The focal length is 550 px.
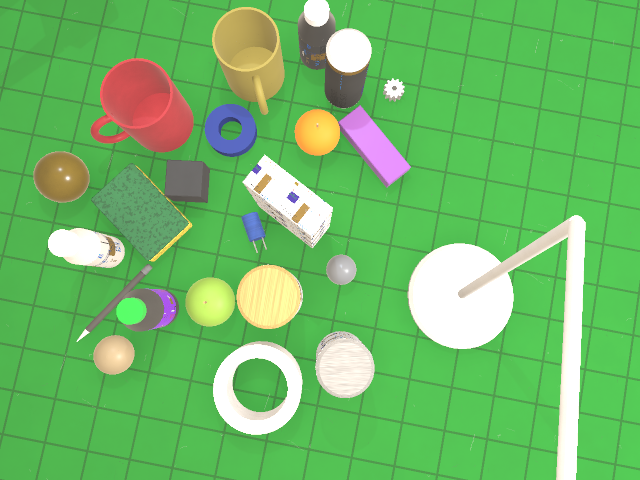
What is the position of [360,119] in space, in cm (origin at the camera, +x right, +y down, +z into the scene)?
(5.4, -16.2, 74.0)

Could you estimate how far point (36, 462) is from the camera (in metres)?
0.720

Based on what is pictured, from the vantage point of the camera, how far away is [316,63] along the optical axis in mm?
751

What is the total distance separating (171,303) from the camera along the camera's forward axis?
27.77 inches

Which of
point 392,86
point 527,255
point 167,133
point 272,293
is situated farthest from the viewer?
point 392,86

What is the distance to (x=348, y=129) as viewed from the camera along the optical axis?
2.424 ft

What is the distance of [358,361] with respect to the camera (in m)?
0.615

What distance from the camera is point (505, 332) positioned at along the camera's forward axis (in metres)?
0.739

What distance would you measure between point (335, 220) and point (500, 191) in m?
0.230

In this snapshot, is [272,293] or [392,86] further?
[392,86]

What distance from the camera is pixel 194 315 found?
69.0 cm

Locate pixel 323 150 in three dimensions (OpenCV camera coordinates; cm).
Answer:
(0.5, -11.7, 72.2)

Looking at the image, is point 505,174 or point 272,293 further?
point 505,174

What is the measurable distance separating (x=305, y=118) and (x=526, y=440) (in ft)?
1.680

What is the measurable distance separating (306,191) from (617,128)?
478mm

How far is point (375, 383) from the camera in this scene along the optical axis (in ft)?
2.402

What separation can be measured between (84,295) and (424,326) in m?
0.455

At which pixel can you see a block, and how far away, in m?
(373, 146), 0.737 m

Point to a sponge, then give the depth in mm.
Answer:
[141,212], 725 mm
